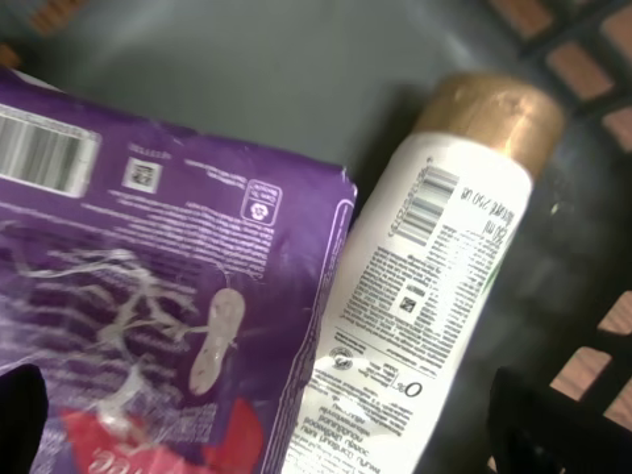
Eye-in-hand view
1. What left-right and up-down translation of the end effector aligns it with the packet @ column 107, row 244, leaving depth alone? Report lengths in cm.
Left: 4 centimeters; up: 2 centimeters
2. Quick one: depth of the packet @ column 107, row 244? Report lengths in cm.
11 centimeters
